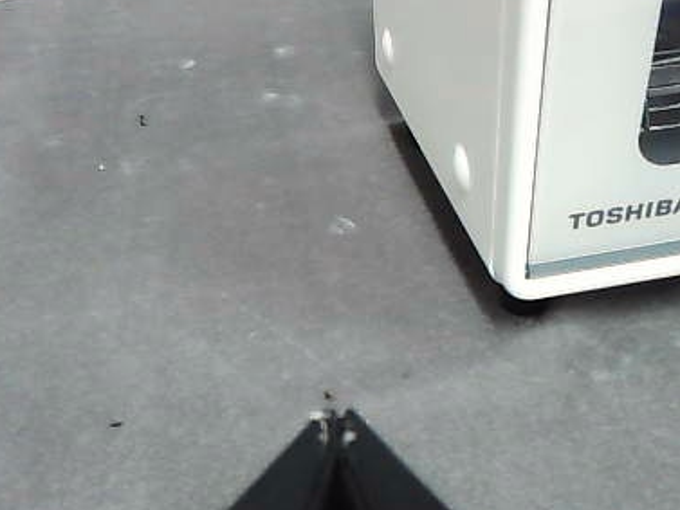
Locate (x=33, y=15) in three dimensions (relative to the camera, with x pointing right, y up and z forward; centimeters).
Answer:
(-23.8, 18.7, 64.3)

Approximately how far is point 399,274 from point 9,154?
24.4 cm

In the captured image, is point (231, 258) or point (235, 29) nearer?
point (231, 258)

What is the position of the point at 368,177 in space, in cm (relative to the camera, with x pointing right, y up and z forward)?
(1.4, 3.8, 40.3)

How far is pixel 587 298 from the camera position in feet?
1.036

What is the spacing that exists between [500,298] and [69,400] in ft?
0.540

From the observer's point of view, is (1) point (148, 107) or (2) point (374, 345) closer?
(2) point (374, 345)

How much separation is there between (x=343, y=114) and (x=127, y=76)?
0.159m

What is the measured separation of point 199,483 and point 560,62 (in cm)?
16.6

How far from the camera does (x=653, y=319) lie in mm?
302

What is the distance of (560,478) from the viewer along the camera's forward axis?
24.8 centimetres

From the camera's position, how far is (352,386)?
11.26 inches

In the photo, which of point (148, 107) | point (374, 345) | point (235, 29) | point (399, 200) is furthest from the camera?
point (235, 29)

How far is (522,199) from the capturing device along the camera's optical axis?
254 mm

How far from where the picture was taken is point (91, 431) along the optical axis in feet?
0.912

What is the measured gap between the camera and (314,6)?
2.019ft

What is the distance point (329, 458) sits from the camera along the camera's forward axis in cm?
10.9

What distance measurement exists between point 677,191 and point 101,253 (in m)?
0.239

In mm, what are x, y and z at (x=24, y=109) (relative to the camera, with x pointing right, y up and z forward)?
(-192, 89, 501)

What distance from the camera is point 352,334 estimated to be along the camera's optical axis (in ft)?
1.013

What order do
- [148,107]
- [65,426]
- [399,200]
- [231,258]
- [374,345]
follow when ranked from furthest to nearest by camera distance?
[148,107]
[399,200]
[231,258]
[374,345]
[65,426]

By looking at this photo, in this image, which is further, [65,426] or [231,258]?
[231,258]

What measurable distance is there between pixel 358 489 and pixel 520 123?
6.40 inches
